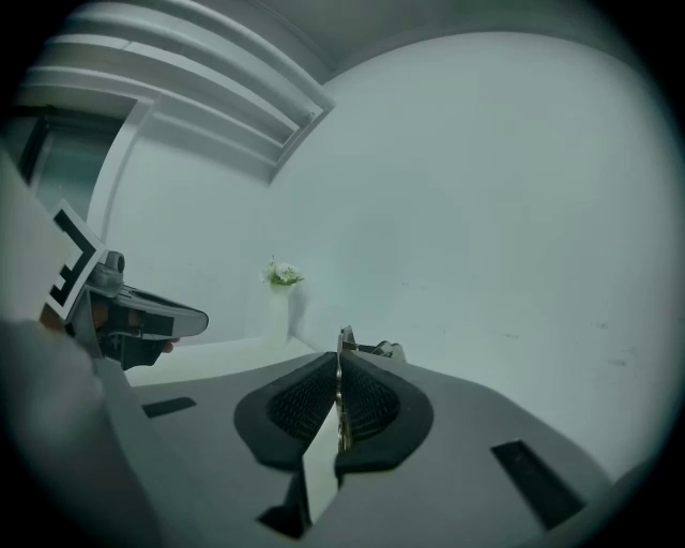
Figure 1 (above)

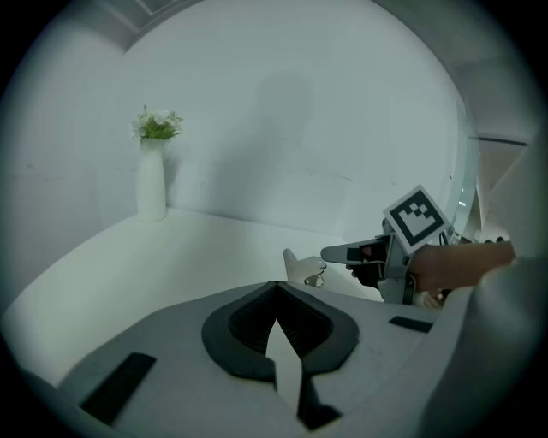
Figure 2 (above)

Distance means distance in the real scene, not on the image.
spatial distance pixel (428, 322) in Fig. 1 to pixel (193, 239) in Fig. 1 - 46.2 in
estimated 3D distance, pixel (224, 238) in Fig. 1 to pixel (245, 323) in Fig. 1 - 23.6 in
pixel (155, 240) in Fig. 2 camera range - 9.4 in
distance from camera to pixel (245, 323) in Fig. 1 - 40.0 in
